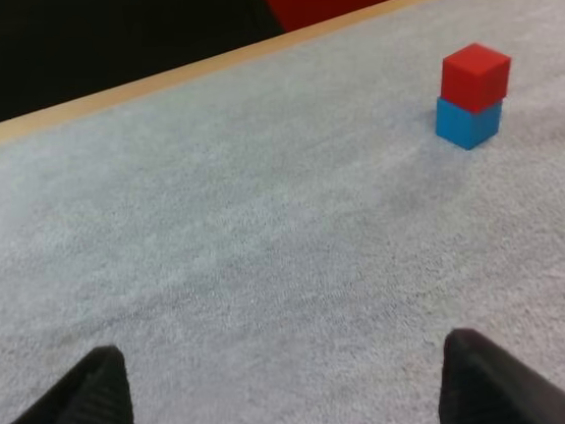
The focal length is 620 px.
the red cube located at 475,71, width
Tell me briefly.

2.0in wide.

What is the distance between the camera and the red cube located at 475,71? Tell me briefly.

Roughly 18.9in from the viewpoint.

